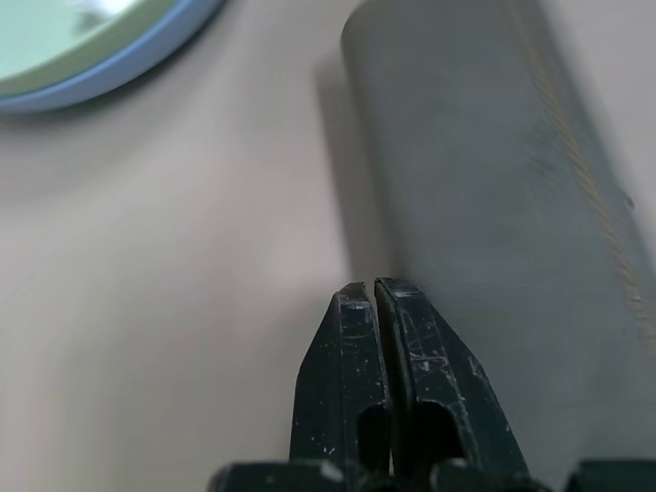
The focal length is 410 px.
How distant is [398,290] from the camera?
0.296 ft

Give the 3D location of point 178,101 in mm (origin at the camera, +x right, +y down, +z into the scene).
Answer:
(-59, -58, 160)

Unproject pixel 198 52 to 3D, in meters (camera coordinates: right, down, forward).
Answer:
(-0.053, -0.080, 0.165)

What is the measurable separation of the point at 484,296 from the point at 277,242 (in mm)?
72

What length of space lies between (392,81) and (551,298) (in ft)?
0.232

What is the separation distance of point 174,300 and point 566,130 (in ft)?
0.421

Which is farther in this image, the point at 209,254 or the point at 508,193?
the point at 209,254

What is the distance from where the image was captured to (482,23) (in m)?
0.112

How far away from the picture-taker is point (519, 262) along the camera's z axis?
92 millimetres

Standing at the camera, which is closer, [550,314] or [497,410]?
[497,410]

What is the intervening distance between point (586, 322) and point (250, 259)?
98mm

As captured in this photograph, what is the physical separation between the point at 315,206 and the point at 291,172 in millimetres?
16

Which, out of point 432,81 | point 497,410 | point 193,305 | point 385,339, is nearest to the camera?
point 497,410

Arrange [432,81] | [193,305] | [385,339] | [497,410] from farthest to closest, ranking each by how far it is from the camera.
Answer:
[193,305] → [432,81] → [385,339] → [497,410]

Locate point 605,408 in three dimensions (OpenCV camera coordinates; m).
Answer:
(0.056, 0.033, 0.081)

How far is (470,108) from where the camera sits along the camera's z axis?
0.105 meters

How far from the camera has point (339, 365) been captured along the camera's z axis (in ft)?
0.221

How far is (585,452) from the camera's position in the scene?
79 mm

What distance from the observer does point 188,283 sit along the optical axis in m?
0.141

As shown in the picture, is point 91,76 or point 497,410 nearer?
point 497,410

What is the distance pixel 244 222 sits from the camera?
0.143 m

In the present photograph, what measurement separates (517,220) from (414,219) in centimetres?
2.4

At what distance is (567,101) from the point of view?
0.102 meters
